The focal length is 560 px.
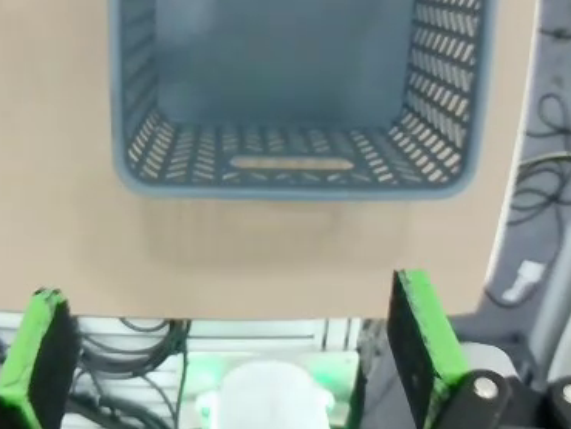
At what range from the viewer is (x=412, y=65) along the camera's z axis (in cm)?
42.9

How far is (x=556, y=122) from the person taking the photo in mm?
1499

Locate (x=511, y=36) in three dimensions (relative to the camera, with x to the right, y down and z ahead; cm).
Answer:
(19.4, -14.7, 43.2)

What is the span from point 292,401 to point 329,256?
0.270m

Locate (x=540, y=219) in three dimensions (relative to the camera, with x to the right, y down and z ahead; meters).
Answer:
(0.789, 0.027, 1.612)

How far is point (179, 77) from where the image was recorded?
0.424m

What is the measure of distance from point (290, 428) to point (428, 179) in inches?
15.92

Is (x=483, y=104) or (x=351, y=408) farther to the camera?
(x=351, y=408)

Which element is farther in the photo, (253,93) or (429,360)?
(253,93)

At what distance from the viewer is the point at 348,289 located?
50.5 centimetres

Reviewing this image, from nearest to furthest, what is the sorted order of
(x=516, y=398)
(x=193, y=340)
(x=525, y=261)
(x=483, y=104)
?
(x=516, y=398), (x=483, y=104), (x=193, y=340), (x=525, y=261)

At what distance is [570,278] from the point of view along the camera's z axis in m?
1.676

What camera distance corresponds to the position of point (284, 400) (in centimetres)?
67.0

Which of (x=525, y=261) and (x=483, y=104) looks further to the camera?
(x=525, y=261)

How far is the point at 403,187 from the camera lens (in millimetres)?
345

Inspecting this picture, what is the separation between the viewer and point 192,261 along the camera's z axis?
0.483 metres

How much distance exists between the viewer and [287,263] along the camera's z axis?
49.1cm

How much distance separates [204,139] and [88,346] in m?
0.395

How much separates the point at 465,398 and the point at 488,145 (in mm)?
410

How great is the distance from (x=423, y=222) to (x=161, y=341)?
0.370 m

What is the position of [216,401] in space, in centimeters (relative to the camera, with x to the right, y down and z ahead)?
(-8.6, 24.5, 69.8)

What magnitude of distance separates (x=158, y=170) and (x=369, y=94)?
188mm

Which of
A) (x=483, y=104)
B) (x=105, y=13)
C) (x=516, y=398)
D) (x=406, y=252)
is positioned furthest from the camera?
(x=406, y=252)
